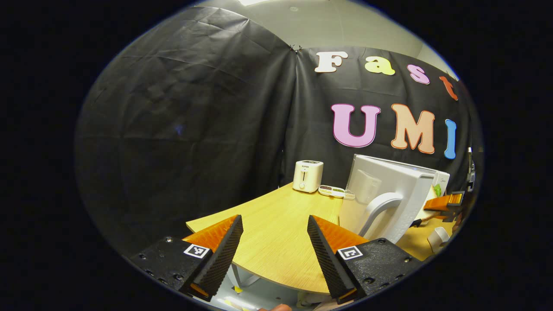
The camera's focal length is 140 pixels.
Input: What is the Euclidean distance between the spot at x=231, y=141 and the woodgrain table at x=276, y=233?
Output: approx. 42.6 centimeters
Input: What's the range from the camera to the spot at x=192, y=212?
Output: approx. 41.1 centimeters
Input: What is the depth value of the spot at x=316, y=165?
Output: approx. 60.9 centimeters
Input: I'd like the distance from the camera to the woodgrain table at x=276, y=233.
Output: approx. 27.9 centimeters
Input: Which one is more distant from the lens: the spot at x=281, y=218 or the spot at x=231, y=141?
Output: the spot at x=231, y=141
